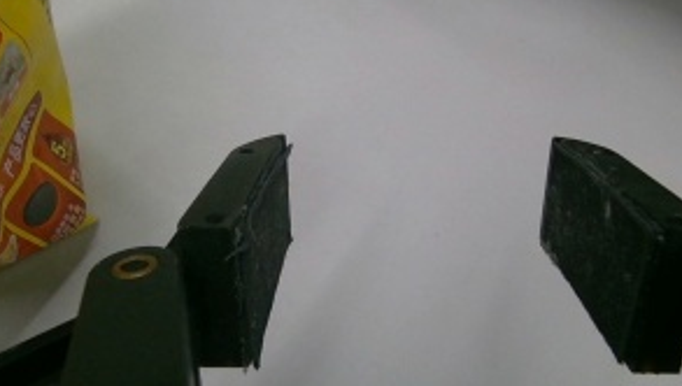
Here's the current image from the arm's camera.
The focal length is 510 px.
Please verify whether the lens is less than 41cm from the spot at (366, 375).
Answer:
Yes.
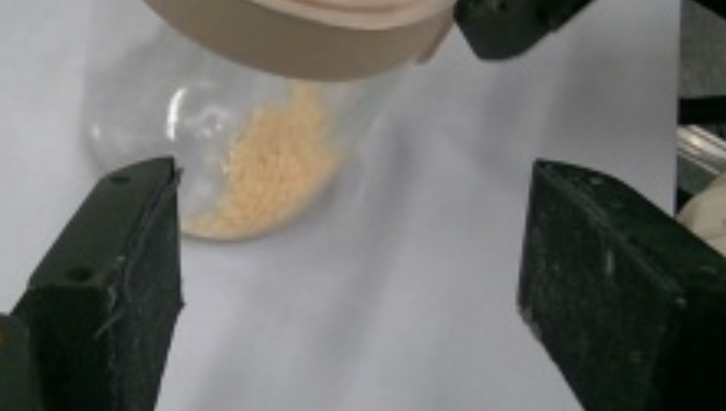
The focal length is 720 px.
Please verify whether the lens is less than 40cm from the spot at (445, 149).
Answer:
Yes.
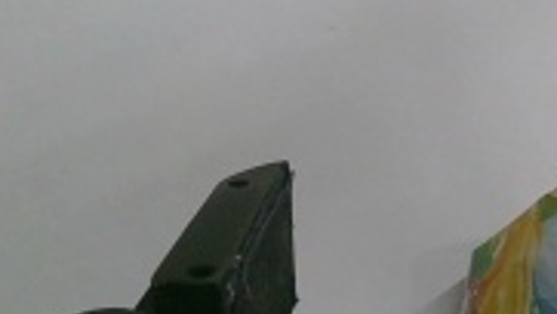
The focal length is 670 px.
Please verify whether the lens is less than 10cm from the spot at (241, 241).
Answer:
Yes.
